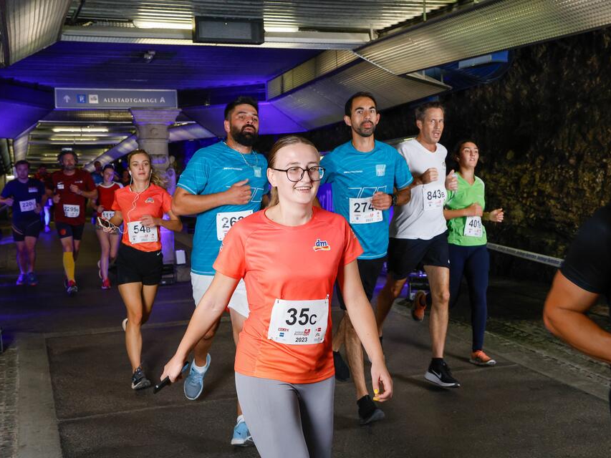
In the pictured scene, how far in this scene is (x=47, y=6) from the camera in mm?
6519

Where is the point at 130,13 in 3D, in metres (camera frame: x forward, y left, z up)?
(8.19, 2.13, 2.62)

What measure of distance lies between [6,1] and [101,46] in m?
5.93

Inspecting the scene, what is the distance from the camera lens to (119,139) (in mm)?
31448

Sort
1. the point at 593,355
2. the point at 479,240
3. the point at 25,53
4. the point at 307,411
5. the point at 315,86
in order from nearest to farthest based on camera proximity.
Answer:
1. the point at 593,355
2. the point at 307,411
3. the point at 479,240
4. the point at 25,53
5. the point at 315,86

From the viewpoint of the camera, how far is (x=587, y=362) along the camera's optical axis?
5.80m

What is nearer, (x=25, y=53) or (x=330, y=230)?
(x=330, y=230)

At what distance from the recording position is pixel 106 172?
11.3m

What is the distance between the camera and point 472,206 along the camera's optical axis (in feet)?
18.9

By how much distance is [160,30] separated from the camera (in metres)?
8.19

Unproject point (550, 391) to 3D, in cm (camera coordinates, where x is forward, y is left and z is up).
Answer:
(510, -188, -125)

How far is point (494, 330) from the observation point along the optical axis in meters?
7.12

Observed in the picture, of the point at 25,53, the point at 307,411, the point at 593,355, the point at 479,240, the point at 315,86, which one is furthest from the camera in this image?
the point at 315,86

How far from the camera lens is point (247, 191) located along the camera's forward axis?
409 centimetres

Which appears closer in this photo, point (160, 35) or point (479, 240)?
point (479, 240)

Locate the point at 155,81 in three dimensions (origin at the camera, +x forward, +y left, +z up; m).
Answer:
(15.32, 3.43, 3.38)

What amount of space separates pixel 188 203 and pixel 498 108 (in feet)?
28.1

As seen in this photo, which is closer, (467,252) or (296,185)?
(296,185)

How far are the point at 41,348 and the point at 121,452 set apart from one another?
296 centimetres

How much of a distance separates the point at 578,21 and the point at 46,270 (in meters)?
10.7

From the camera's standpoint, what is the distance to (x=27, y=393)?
5233 millimetres

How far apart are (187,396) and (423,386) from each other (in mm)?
1853

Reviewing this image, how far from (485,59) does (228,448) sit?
264 inches
